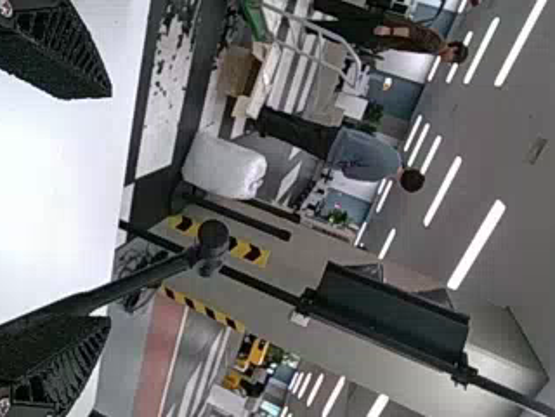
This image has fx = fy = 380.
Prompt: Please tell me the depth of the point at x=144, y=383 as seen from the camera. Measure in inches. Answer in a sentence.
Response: From the lens, the point at x=144, y=383 is about 148.6 inches away.

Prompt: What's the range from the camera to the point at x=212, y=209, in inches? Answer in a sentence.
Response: The distance between the lens and the point at x=212, y=209 is 105.5 inches.

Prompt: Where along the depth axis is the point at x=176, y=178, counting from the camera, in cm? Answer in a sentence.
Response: The estimated depth of the point at x=176, y=178 from the camera is 261.2 centimetres.

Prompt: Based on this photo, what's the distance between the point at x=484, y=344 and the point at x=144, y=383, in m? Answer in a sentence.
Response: The point at x=484, y=344 and the point at x=144, y=383 sit about 3.119 metres from each other.

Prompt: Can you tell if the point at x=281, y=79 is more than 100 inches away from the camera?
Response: yes

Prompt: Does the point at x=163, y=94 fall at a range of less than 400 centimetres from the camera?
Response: yes

